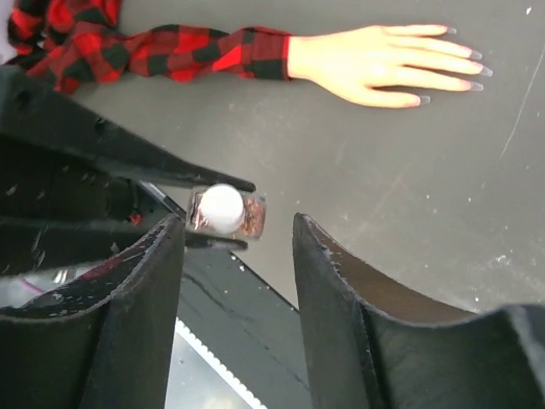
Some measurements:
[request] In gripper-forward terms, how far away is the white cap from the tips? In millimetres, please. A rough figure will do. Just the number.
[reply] 19
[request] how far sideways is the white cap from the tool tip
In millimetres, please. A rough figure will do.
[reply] left 8
